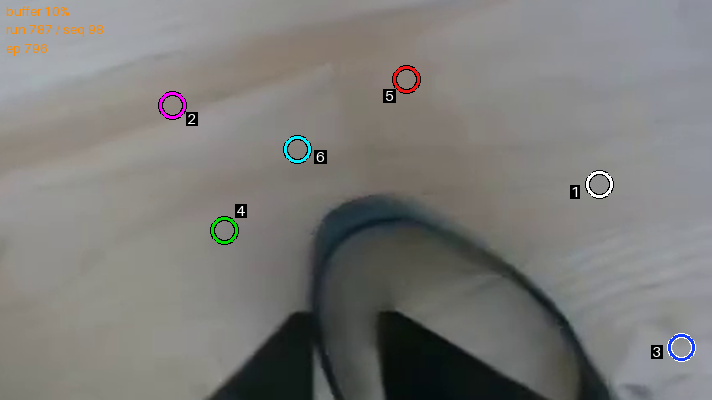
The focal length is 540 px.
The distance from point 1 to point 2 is 0.080 m.
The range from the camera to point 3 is 0.119 m.
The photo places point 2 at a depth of 0.094 m.
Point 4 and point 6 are 0.021 m apart.
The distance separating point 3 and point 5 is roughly 0.081 m.
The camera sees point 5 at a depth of 0.098 m.
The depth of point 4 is 0.101 m.
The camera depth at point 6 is 0.099 m.
